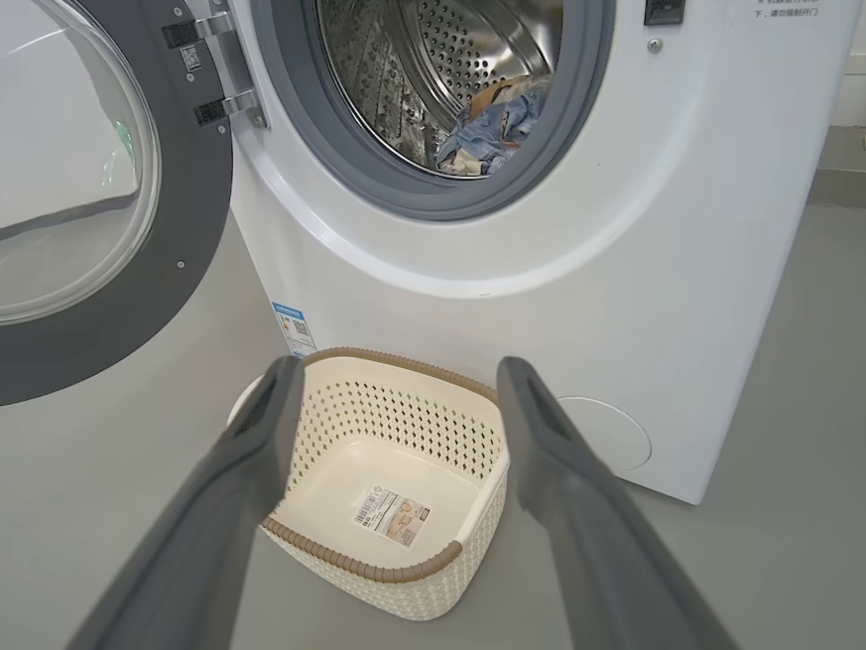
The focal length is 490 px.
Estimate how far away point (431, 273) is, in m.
0.495
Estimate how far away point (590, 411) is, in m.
0.456
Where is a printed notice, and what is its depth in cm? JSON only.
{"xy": [391, 514], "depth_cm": 52.1}
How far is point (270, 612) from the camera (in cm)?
46.3
